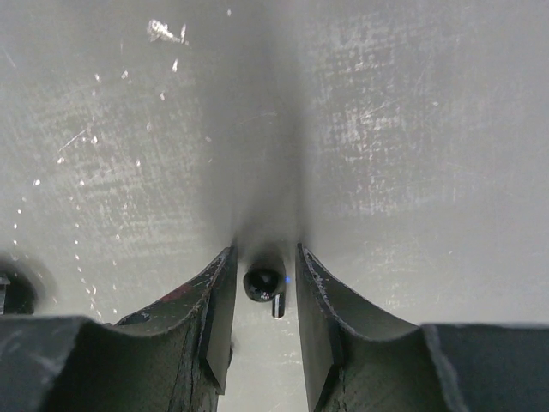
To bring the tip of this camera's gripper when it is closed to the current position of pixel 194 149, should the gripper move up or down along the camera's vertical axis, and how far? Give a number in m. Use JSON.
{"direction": "up", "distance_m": 0.043}

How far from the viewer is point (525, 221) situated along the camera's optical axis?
0.469 ft

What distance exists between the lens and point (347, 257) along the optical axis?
15.2 centimetres

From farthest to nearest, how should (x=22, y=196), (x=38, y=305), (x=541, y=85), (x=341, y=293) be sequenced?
1. (x=38, y=305)
2. (x=22, y=196)
3. (x=541, y=85)
4. (x=341, y=293)

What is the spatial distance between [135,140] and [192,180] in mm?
26

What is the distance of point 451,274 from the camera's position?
0.512 feet

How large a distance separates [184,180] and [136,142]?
0.076ft

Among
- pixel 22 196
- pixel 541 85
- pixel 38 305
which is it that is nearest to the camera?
pixel 541 85

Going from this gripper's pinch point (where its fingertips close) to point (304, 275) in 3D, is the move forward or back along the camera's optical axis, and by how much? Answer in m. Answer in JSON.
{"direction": "back", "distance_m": 0.038}

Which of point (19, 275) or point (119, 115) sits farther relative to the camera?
point (19, 275)

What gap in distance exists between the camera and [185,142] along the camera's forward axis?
0.13 metres

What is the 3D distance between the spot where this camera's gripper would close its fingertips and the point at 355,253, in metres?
0.04

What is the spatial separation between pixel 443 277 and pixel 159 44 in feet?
0.51

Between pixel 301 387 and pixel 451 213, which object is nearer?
pixel 451 213

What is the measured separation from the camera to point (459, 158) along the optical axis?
5.13 inches

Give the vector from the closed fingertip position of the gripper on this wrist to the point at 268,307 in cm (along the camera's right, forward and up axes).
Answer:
(0.1, 1.7, -2.9)

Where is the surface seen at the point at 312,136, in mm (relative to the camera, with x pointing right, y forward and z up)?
(14, 127, 27)

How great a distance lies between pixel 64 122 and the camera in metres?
0.12

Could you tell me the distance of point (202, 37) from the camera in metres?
0.11

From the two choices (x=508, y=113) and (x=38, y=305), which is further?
(x=38, y=305)

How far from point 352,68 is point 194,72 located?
0.06 metres

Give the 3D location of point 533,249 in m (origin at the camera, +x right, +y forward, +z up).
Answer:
(0.117, 0.150, -0.018)

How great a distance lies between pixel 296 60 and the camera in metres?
0.12

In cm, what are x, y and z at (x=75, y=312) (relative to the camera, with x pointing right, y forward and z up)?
(-10.1, 16.9, -5.3)

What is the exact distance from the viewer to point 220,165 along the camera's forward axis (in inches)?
5.21

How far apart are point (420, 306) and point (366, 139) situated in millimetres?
92

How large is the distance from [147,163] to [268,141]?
49mm
